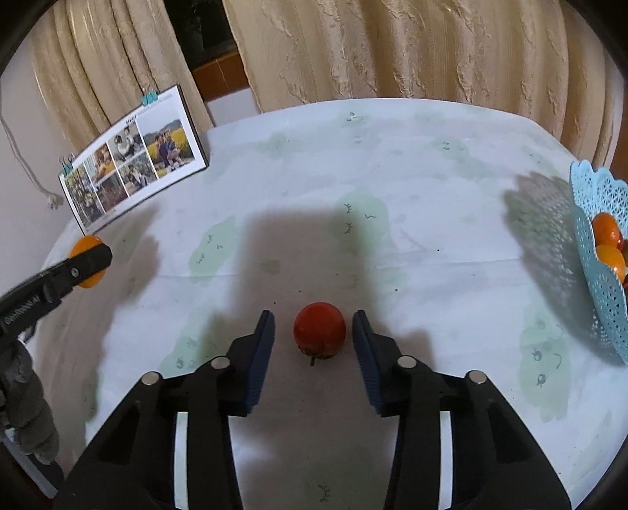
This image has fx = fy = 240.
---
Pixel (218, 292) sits 16.3 centimetres from the camera.
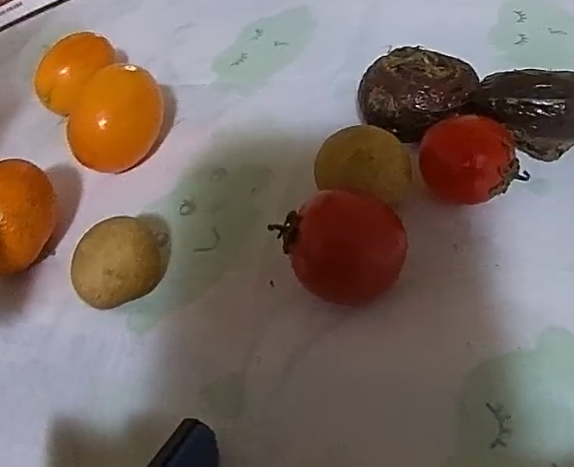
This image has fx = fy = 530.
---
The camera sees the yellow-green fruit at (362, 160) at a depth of 14.2 centimetres.
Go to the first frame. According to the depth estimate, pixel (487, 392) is 5.4 centimetres from the camera.
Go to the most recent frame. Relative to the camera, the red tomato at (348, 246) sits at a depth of 12.3 centimetres.
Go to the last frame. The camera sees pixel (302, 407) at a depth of 12.1 centimetres.
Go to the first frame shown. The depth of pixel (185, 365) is 13.1 centimetres.
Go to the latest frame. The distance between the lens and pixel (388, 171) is 14.0 centimetres.
